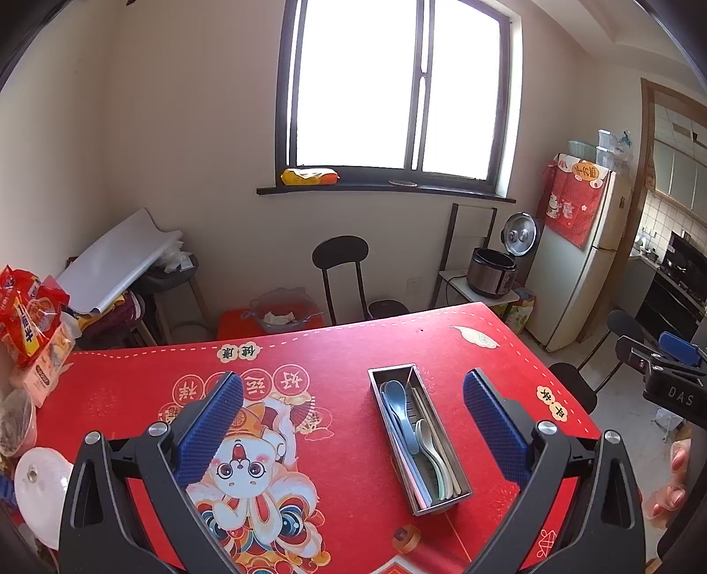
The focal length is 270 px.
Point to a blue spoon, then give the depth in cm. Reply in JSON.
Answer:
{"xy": [398, 409], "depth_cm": 45.2}

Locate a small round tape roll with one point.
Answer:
(407,539)

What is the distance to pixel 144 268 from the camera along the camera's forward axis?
752 millimetres

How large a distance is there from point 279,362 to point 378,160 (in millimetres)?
1180

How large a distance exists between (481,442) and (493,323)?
0.393 metres

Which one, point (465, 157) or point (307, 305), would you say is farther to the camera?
point (465, 157)

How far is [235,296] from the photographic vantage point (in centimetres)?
129.5

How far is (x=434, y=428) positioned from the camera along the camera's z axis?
418mm

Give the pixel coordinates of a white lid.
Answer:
(38, 479)

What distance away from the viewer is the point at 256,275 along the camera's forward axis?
1283mm

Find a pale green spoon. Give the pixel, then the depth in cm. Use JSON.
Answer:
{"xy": [431, 446], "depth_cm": 39.2}

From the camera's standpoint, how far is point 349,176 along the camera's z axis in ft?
4.235

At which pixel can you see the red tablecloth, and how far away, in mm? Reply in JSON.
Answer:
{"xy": [336, 353], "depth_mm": 588}

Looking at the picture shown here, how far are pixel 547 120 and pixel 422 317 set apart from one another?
1.815 metres

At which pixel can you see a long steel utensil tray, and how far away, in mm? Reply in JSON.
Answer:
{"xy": [460, 490], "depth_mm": 312}

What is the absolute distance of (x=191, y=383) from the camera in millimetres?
471

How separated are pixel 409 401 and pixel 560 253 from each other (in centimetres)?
168.7

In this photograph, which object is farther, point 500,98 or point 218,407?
point 500,98

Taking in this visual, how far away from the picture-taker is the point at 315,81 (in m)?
0.979

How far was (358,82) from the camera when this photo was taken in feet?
3.413

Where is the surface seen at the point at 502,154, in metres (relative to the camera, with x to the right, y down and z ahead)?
(1.014, -0.940, 1.450)

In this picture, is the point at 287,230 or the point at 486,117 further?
the point at 486,117

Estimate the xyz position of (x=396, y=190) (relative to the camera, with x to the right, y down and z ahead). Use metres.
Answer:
(0.221, -0.509, 1.266)
